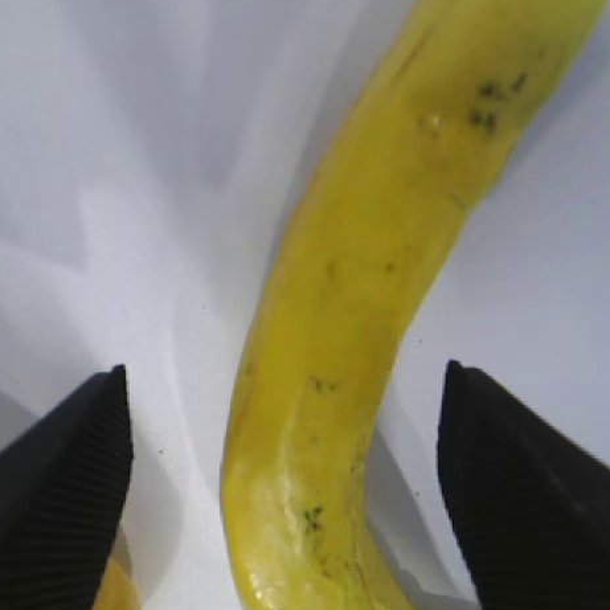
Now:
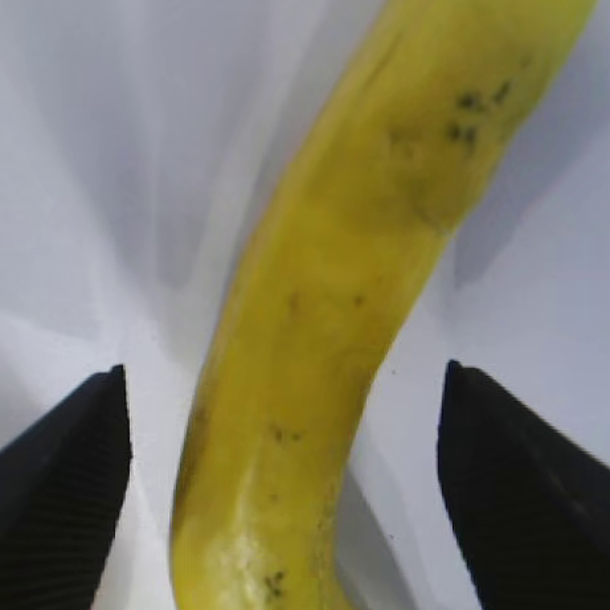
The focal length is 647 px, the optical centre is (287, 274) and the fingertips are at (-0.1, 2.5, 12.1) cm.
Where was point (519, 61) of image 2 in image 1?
[534, 54]
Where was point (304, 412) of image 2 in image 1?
[340, 365]
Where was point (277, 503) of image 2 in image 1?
[316, 444]
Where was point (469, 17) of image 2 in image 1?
[490, 15]
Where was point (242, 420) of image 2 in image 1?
[286, 371]
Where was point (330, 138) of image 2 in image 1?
[366, 122]
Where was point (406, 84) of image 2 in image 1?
[434, 74]
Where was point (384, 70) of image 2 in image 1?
[414, 61]
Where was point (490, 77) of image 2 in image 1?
[508, 68]
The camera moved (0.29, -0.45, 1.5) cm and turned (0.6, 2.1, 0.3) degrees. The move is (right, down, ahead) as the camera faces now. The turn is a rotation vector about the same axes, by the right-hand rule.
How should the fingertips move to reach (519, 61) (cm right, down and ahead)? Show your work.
Same point in image 1: (534, 54)
Lens distortion: small
With the camera's turn undone = (534, 54) rotated by (-0.6, -2.1, -0.3) degrees = (505, 63)
Disparity in x = 505 - 519 = -14 px
Pixels from centre = 505 - 287 = 218 px
Depth = (focal length · move right - pixels from centre · move ahead) / disparity = (647 · 0.29 - 218 · 1.5) / (-14) = (187.63 - 327) / (-14) = -139.37 / (-14) = 10.0 cm
Right of the camera = (x - centre x) · depth / focal length = (519 - 287) · 10.0 / 647 = 3.6 cm
Down from the camera = (y - centre y) · depth / focal length = (61 - 274) · 10.0 / 647 = -3.3 cm
Offset = (right, down, depth) - fingertips = (3.6, -3.3, 10.0) - (-0.1, 2.5, 12.1) = (3.7, -5.8, -2.1) cm
Between the fingers? no
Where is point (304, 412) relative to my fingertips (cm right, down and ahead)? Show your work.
Same point in image 1: (340, 365)
Lens distortion: small
With the camera's turn undone = (340, 365) rotated by (-0.6, -2.1, -0.3) degrees = (317, 371)
Disparity in y = 371 - 412 = -41 px
Pixels from centre = 371 - 274 = 97 px
Depth = (focal length · move down - pixels from centre · move ahead) / disparity = (647 · (-0.45) - 97 · 1.5) / (-41) = (-291.15 - 145.5) / (-41) = -436.65 / (-41) = 10.6 cm
Right of the camera = (x - centre x) · depth / focal length = (304 - 287) · 10.6 / 647 = 0.3 cm
Down from the camera = (y - centre y) · depth / focal length = (412 - 274) · 10.6 / 647 = 2.3 cm
Offset = (right, down, depth) - fingertips = (0.3, 2.3, 10.6) - (-0.1, 2.5, 12.1) = (0.4, -0.2, -1.5) cm
Between the fingers? yes
